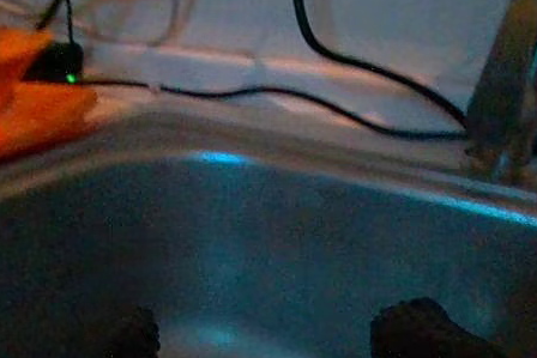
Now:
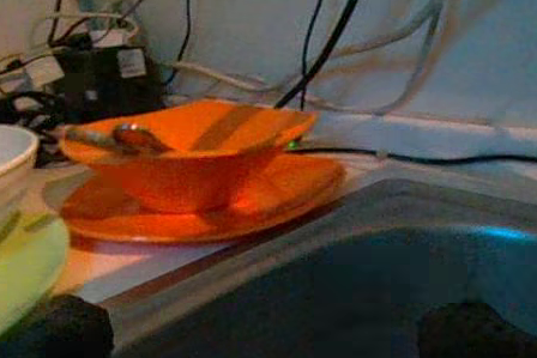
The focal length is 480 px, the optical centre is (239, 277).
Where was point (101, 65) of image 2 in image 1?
out of view
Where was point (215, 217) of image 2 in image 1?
out of view
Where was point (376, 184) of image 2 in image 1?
[140, 117]
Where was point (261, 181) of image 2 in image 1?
[10, 112]
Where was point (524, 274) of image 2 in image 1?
[266, 200]
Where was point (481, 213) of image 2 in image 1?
[230, 142]
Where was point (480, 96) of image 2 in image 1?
[239, 27]
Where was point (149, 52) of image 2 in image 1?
out of view
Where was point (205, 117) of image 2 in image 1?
out of view
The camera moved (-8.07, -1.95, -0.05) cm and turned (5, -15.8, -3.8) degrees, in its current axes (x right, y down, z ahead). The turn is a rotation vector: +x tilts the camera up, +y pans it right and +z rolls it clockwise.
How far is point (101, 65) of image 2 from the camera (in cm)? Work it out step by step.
Same point in image 1: out of view, so can't triangulate
Estimated depth: about 66.0 cm
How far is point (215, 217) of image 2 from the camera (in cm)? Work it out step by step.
Same point in image 1: out of view, so can't triangulate
Estimated depth: about 37.4 cm
